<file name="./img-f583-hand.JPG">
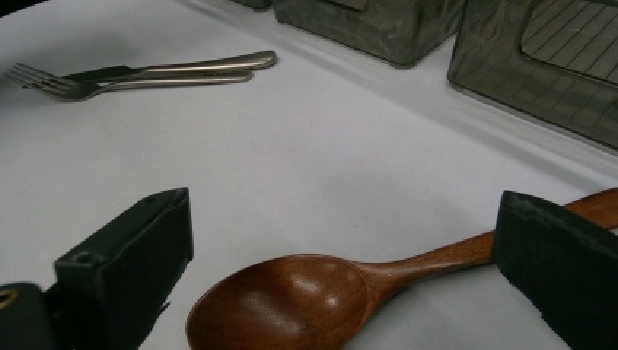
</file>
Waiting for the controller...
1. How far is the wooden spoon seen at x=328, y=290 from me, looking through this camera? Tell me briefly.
Roughly 116 mm from the viewpoint.
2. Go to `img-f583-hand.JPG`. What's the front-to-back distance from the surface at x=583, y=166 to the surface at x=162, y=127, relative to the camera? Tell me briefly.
I'd say 68 mm.
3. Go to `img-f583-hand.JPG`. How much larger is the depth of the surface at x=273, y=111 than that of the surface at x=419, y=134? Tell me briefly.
32 mm farther.
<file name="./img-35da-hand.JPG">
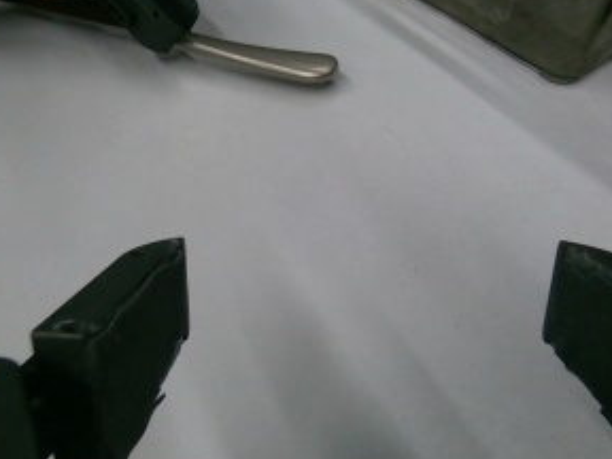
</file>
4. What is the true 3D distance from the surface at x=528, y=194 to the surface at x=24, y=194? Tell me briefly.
Roughly 203 mm.
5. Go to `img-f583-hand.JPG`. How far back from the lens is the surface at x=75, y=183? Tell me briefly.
Somewhere near 191 mm.
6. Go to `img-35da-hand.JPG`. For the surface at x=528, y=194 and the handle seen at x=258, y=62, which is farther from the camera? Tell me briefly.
The more distant is the handle seen at x=258, y=62.
